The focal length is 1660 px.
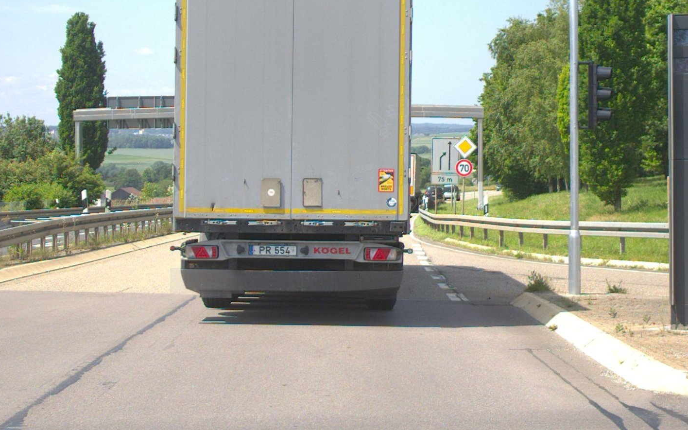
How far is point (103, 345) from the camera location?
15.6 metres

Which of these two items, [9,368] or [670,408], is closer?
[670,408]

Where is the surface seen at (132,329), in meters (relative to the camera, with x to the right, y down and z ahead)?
(-2.19, 1.18, 17.24)

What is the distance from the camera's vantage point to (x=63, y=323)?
17.7 m

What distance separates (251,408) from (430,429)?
1361 millimetres

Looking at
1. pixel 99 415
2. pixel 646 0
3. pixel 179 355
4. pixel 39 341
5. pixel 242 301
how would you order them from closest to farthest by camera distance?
pixel 99 415
pixel 179 355
pixel 39 341
pixel 242 301
pixel 646 0

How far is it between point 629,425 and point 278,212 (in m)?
7.08

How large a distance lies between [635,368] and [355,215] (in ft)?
14.8

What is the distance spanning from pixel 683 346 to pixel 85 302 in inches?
355

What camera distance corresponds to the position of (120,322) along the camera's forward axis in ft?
58.7

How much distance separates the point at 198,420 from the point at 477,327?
7.97 meters

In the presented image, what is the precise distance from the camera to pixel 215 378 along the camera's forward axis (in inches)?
514

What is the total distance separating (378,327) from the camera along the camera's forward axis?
58.2ft

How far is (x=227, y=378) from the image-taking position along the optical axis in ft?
43.0

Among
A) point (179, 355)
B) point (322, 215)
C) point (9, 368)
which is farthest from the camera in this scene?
point (322, 215)

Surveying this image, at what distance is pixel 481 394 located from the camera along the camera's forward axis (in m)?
12.3

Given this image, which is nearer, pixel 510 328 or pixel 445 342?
pixel 445 342

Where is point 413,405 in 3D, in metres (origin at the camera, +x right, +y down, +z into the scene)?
(0.48, 1.31, 11.53)

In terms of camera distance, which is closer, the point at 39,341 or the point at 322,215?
the point at 39,341

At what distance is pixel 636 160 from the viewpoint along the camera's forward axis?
54.3 meters

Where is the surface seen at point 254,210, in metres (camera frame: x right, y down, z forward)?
(-0.93, -0.05, 17.29)

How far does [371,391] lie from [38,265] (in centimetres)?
1677

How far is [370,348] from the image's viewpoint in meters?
15.6
